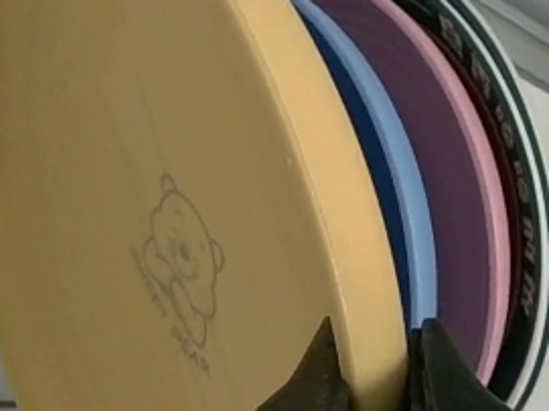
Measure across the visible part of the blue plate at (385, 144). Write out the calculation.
Physical span ≈ 9.0 cm
Edges: (328, 15), (437, 309)
Span in pixels = √((437 - 328)² + (309 - 15)²) = 314 px
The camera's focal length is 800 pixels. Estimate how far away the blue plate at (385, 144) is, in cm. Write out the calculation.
Depth = focal length · physical span / span in pixels = 800 · 9.0 / 314 = 22.9 cm
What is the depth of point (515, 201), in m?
0.24
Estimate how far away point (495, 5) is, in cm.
53.6
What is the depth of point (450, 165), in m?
0.23
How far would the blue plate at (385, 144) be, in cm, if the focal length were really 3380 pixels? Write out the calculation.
Depth = focal length · physical span / span in pixels = 3380 · 9.0 / 314 = 96.9 cm
